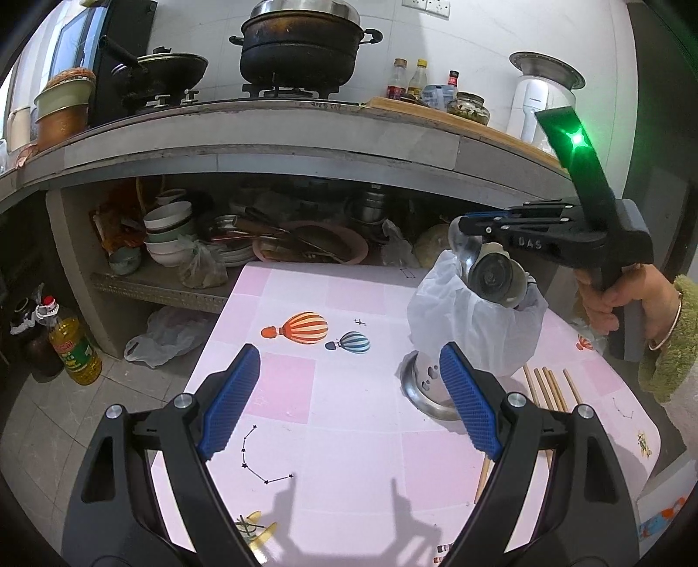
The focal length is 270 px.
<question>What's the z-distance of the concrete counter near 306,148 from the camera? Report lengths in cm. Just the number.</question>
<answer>33.8</answer>
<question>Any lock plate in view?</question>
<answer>no</answer>
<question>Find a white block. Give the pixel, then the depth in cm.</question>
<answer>not found</answer>
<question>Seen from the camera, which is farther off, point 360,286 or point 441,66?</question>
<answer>point 441,66</answer>
